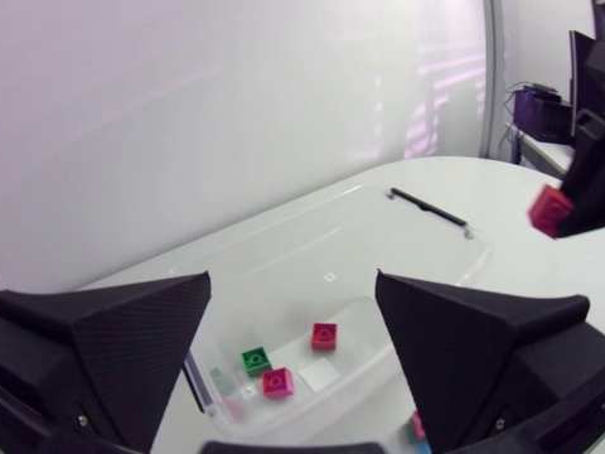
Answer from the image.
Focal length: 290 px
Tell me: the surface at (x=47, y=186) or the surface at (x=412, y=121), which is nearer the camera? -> surface at (x=47, y=186)
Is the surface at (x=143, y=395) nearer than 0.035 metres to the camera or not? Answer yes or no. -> no
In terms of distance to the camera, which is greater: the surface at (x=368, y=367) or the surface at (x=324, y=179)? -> surface at (x=324, y=179)
